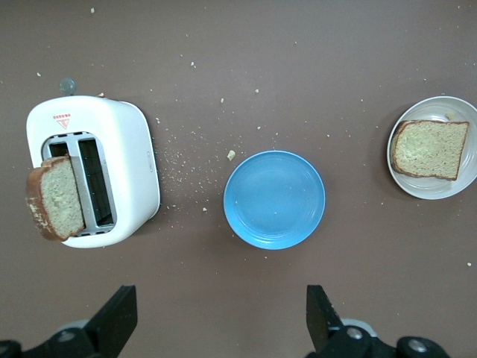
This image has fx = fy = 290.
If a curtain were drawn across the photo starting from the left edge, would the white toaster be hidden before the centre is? yes
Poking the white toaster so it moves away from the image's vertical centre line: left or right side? right
